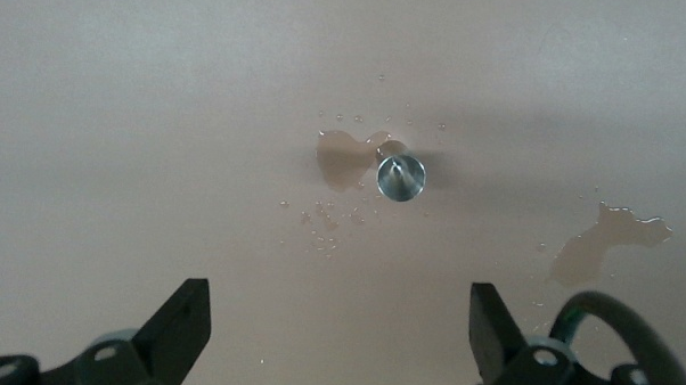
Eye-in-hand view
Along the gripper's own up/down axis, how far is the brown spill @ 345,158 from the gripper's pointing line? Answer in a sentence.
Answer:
It's 0.3 cm up.
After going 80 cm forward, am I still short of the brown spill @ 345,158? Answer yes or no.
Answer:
no
